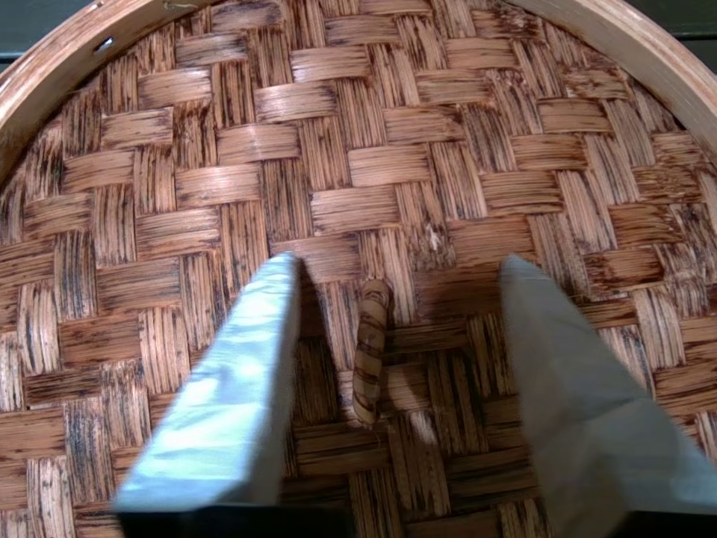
Give an estimate of the distance between the spot at x=16, y=116 and the spot at x=175, y=370.
[A] 187 mm [B] 402 mm [C] 87 mm
C
Give an estimate of the distance between the spot at x=261, y=63 and the spot at x=380, y=201.
[A] 38 mm [B] 59 mm [C] 91 mm [D] 25 mm
B
Give an estimate of the distance between the spot at x=317, y=483 and the spot at x=124, y=134.
[A] 118 mm [B] 217 mm
A
distance from camera to the spot at x=16, y=116?
[A] 541 mm [B] 274 mm [C] 1068 mm [D] 139 mm
D
